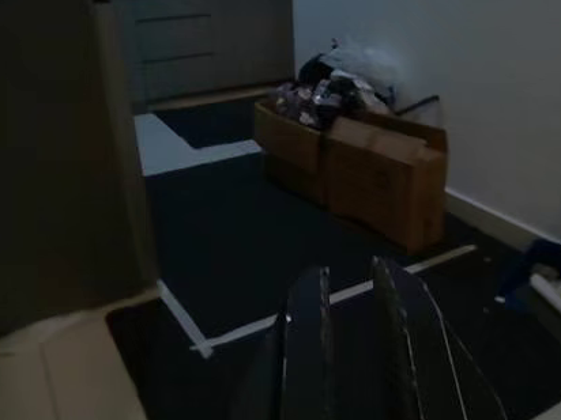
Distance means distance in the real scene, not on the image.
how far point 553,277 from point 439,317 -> About 150.8 cm.
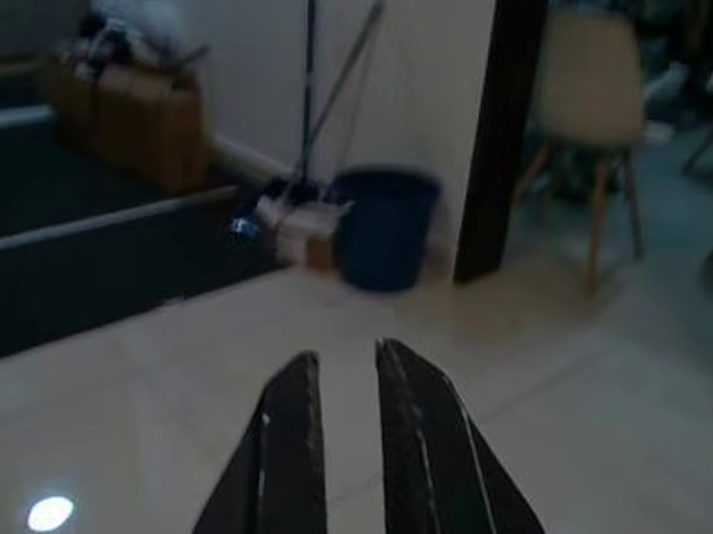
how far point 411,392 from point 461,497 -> About 1.6 cm.
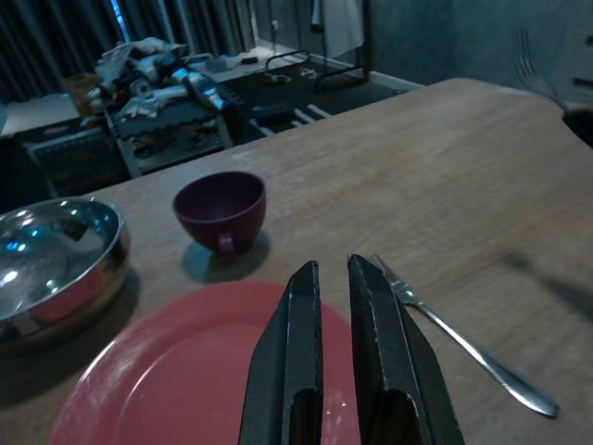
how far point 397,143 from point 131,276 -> About 40.9 cm.
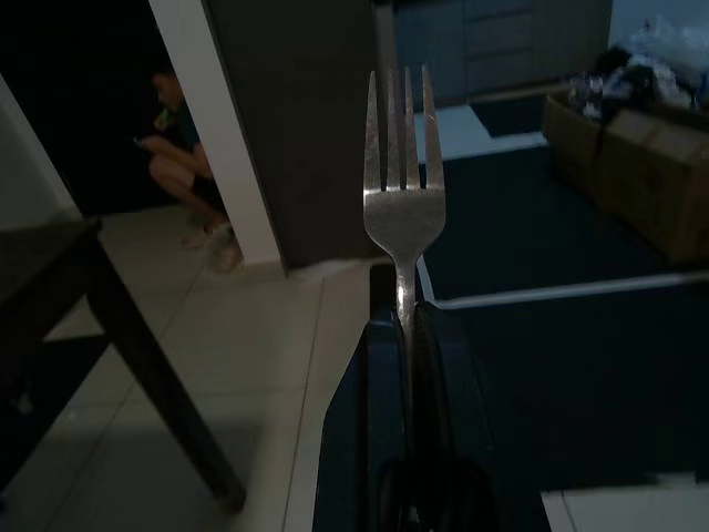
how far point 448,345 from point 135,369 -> About 73.4 cm.
